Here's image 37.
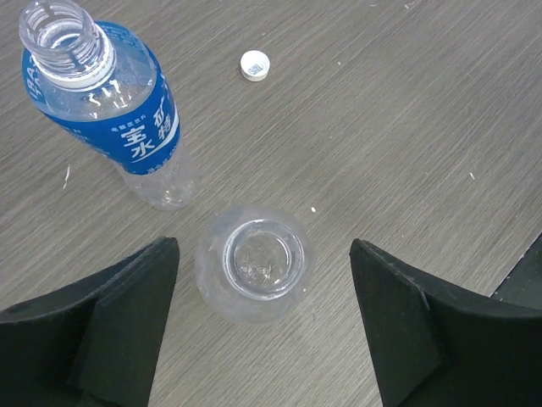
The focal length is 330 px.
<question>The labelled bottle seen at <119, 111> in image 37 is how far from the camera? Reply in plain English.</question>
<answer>The labelled bottle seen at <119, 111> in image 37 appears at a camera distance of 15.5 centimetres.</answer>
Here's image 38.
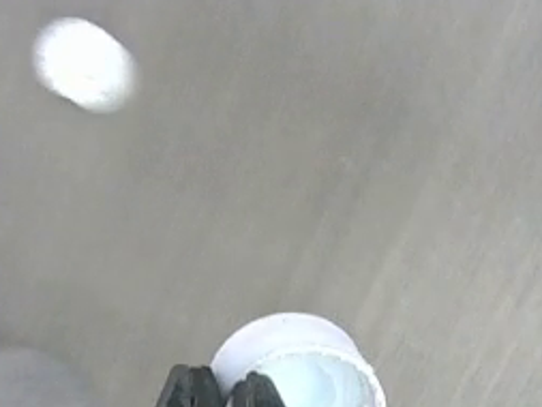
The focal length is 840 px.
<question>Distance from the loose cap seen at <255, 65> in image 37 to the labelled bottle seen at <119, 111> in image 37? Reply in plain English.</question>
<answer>From the labelled bottle seen at <119, 111> in image 37 to the loose cap seen at <255, 65> in image 37 it is 23.3 centimetres.</answer>
